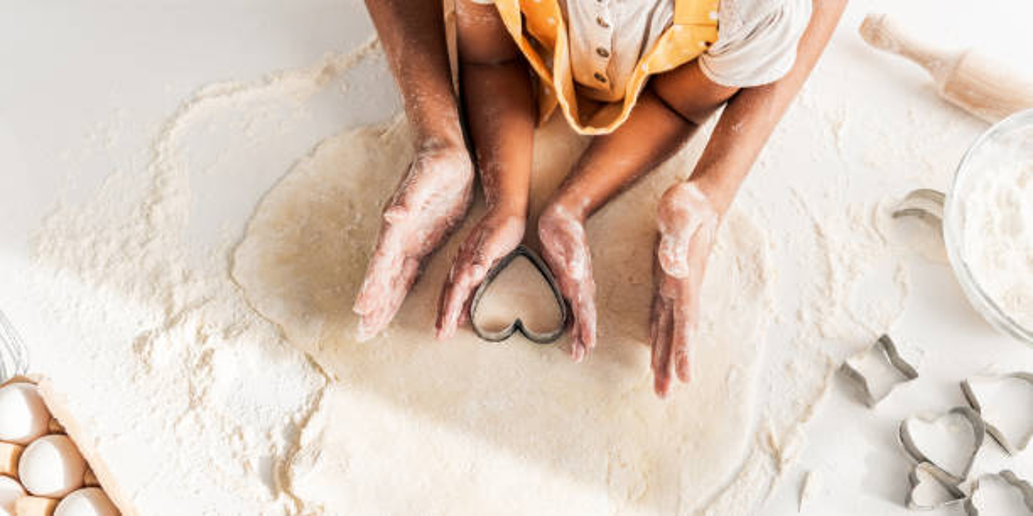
[request] Need the rolling pin handle's length. In centimeters, please.
[reply] 8.8
[request] The metal cookie cutter at (x=517, y=321) less wide than 10 centimeters?
[reply] yep
[request] Judging by the image, how wide do you think the egg at (x=51, y=466) is (centimeters)?
[reply] 4.3
